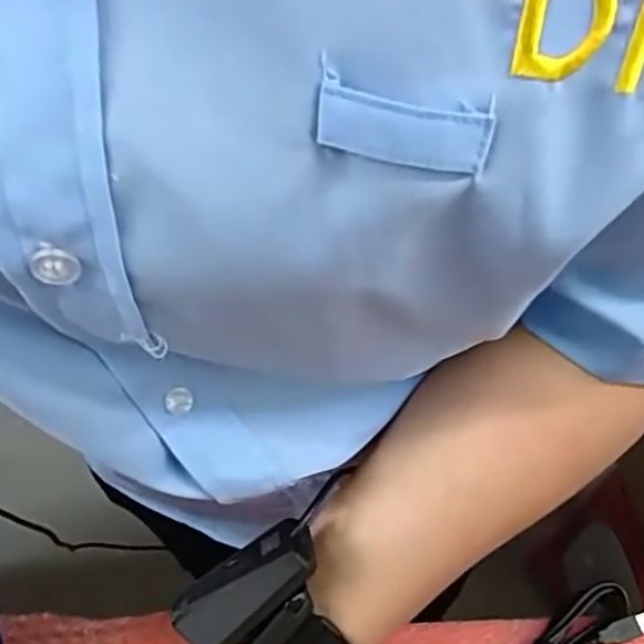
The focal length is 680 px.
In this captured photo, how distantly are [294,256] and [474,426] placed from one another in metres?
0.157

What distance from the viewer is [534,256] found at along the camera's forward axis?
0.560 ft

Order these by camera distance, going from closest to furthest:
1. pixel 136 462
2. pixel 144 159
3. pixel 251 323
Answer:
1. pixel 144 159
2. pixel 251 323
3. pixel 136 462

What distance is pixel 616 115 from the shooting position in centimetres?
14.8

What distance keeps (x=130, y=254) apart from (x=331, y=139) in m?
0.057

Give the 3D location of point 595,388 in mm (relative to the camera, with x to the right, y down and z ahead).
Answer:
(116, 29, 280)

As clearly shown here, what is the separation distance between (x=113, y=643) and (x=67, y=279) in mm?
220

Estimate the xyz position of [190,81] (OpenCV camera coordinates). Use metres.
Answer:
(-0.026, -0.047, 0.151)

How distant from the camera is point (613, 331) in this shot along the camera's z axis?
0.857 feet

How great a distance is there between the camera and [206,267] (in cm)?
17.4

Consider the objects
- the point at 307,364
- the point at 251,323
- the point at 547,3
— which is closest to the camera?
the point at 547,3

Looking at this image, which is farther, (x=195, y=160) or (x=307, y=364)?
(x=307, y=364)

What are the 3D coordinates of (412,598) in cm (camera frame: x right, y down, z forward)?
(4.2, 12.9, 30.0)

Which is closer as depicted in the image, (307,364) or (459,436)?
(307,364)

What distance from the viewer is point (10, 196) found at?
16.6cm

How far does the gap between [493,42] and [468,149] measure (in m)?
0.020

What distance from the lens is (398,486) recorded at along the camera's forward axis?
307mm

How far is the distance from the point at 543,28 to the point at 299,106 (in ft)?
0.163

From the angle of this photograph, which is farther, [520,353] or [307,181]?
[520,353]

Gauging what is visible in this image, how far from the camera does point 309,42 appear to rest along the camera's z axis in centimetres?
14.4

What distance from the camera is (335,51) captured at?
14.4 centimetres

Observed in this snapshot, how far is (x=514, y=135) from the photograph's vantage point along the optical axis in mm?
148

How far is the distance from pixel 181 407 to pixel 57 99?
0.455 ft
